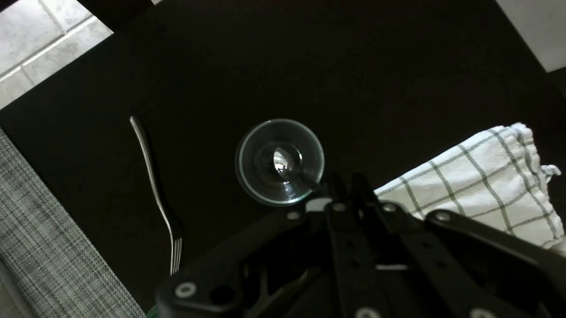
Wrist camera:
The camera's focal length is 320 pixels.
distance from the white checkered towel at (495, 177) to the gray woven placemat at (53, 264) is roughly 50 cm
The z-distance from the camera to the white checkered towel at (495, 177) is 36 cm.
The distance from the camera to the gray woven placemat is 36 cm.
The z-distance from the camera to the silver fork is 37 cm.
